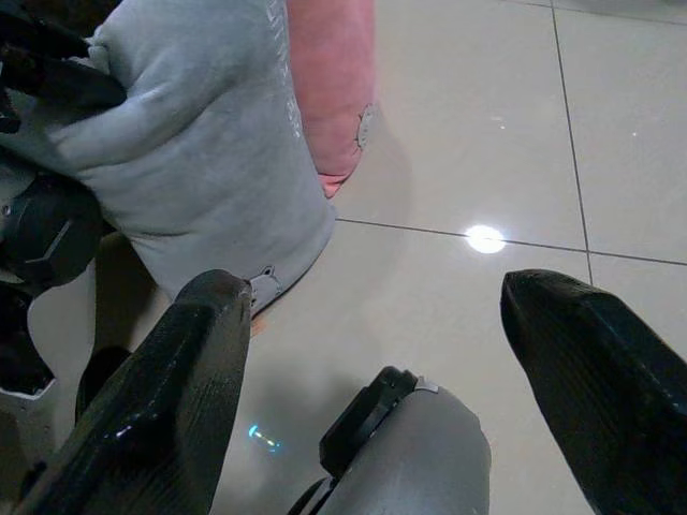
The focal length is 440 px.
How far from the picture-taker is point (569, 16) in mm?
840

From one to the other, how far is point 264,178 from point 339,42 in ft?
0.571

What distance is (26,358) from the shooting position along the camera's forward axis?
362 mm

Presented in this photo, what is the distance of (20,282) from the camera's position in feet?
1.087

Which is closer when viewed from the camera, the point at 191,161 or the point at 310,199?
the point at 191,161

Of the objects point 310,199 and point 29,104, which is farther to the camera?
point 310,199

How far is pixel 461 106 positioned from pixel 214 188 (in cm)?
51.1

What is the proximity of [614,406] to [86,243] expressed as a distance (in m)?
0.388

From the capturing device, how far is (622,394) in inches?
2.46

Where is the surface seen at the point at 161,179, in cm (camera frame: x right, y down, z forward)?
(-14.5, -5.9, 34.7)

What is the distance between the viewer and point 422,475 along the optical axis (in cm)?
17.6

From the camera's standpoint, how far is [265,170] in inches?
16.24

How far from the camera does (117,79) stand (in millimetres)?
298

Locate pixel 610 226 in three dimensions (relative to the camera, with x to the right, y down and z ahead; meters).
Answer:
(0.405, -0.041, 0.662)

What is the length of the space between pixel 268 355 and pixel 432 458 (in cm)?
40.5

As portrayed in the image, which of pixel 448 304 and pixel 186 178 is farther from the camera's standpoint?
pixel 448 304

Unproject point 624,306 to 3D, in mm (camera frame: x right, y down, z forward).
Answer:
(46, 9, 71)

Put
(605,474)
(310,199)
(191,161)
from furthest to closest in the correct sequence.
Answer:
(310,199), (191,161), (605,474)

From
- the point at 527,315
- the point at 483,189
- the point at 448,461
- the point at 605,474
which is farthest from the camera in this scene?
the point at 483,189

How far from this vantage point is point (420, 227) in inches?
25.50

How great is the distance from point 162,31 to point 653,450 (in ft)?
1.101

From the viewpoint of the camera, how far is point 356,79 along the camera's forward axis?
52.1 centimetres

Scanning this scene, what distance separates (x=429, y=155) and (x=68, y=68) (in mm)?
535
